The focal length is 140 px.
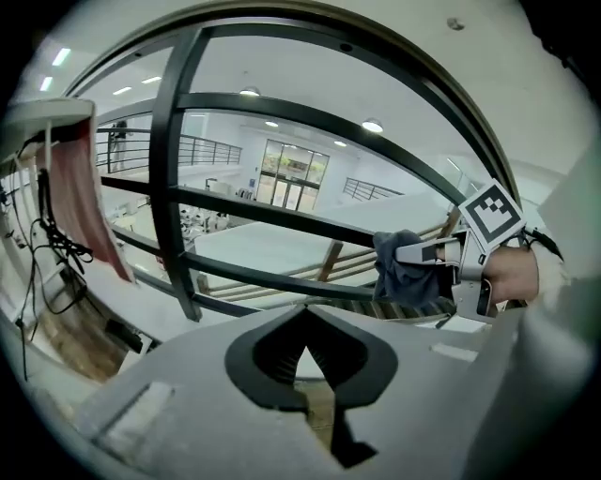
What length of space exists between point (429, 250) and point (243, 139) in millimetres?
8424

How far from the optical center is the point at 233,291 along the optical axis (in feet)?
7.691

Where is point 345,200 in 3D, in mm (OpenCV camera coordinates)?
(2219, -1768, 6933)

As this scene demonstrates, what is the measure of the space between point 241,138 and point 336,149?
15.995 feet

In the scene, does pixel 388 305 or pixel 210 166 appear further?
pixel 210 166

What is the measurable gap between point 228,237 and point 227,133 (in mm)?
5640

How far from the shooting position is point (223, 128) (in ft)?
14.628

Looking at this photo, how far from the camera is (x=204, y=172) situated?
12.260 ft

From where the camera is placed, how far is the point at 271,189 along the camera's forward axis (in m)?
7.706

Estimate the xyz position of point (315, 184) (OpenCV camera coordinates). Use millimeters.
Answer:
(752, -2839, 7643)

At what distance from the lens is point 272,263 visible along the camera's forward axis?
2.119m

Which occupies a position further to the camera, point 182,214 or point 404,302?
point 182,214

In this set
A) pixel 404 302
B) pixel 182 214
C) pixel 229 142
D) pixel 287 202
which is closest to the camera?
pixel 404 302

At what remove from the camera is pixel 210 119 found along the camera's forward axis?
3.501 m

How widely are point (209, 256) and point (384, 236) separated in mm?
2493

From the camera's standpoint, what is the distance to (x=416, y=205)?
175.8 cm

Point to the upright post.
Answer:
(174, 168)

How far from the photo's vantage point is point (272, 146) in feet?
21.962
